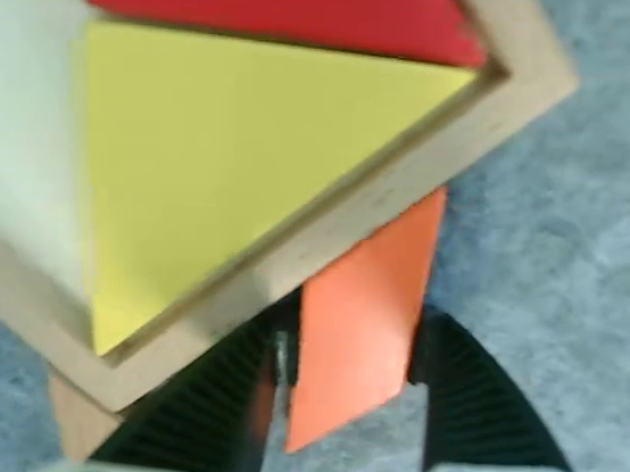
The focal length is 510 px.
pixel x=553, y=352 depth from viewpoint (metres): 0.12
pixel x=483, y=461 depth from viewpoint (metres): 0.08
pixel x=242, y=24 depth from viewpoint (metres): 0.09
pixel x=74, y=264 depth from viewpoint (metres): 0.12
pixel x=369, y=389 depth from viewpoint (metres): 0.12
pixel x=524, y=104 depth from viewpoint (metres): 0.09
